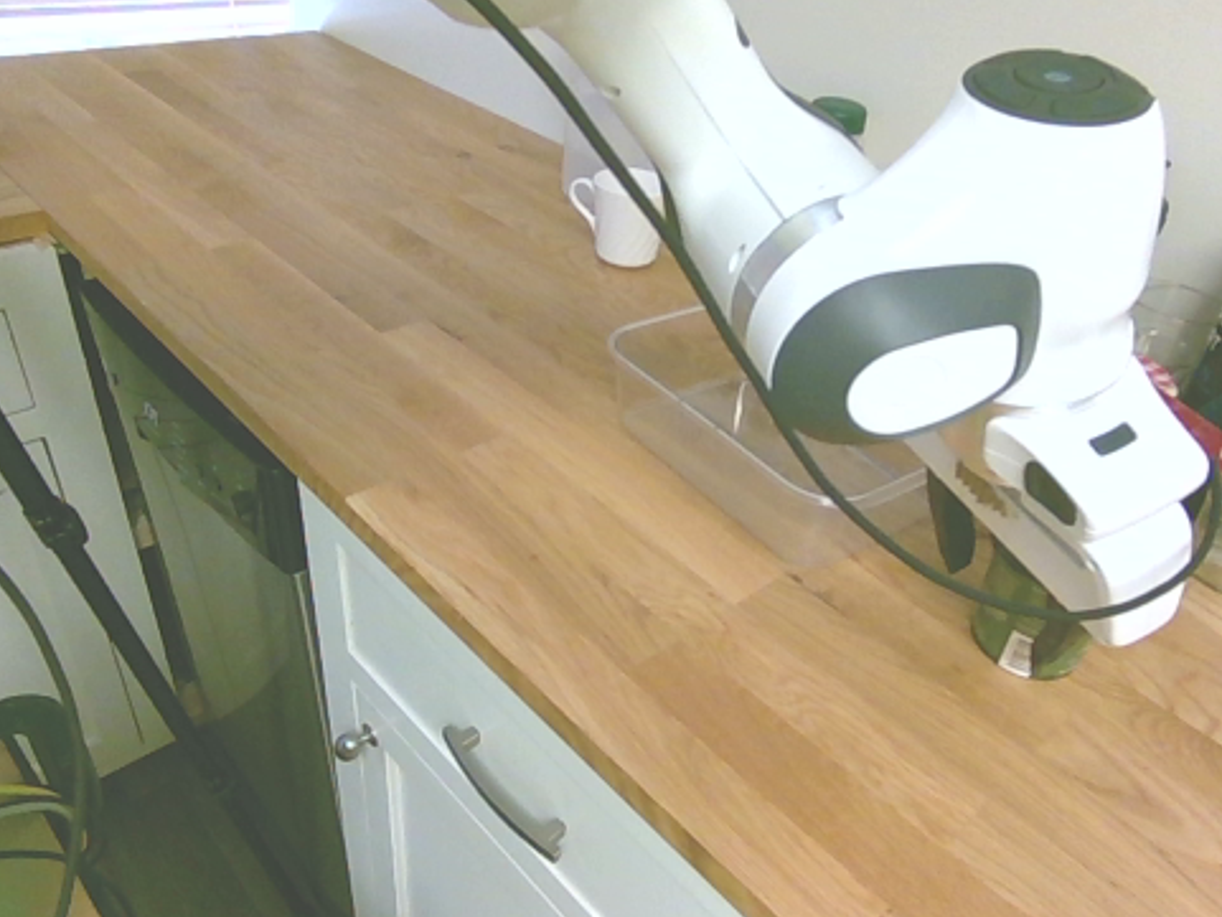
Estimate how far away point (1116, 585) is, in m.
0.442
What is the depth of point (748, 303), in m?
0.406
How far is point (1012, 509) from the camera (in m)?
0.510
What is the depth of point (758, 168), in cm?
43.1
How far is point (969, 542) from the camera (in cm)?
62.5
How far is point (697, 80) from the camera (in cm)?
40.6
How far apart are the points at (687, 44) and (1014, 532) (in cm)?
29.4
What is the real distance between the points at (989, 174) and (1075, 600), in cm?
23.0
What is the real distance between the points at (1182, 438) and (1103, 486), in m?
0.045
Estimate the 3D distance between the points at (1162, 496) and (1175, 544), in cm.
3.2
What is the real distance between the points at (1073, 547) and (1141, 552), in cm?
3.9
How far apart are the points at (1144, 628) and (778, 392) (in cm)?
22.3
